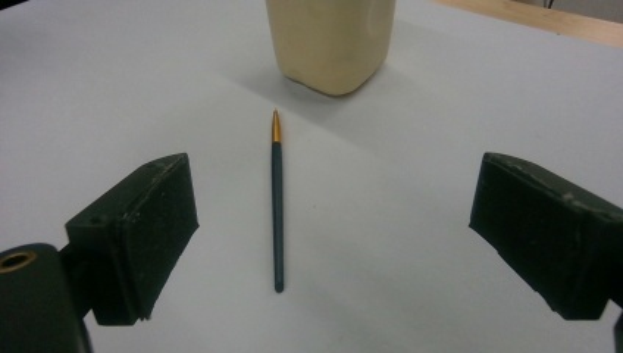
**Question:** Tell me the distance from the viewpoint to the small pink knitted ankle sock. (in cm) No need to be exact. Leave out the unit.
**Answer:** Not in frame

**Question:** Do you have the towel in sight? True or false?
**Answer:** False

**Question:** Depth estimate for the spot at pixel column 103, row 31, please. (in cm) No need to be exact. Leave out the unit.
**Answer:** 39

**Question:** Find the distance between the spot at pixel column 85, row 137 and the camera. (in cm) No need to be exact. Leave out the unit.
**Answer:** 26

**Question:** Where in the image can you see a pencil?
**Answer:** column 276, row 214

